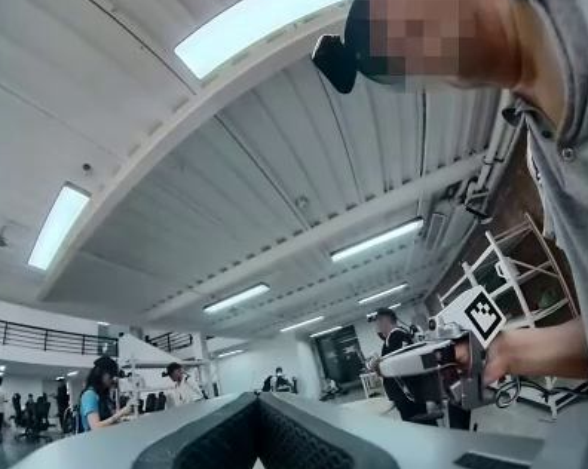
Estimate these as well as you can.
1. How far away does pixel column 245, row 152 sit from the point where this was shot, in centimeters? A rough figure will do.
178 centimeters
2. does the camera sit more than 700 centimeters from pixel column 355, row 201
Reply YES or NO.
NO
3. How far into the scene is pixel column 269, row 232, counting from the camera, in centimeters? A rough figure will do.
272 centimeters
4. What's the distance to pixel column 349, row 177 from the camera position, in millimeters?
2359 millimeters
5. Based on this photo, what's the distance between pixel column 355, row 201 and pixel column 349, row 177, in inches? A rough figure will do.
16 inches
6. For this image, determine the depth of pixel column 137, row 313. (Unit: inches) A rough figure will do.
131 inches
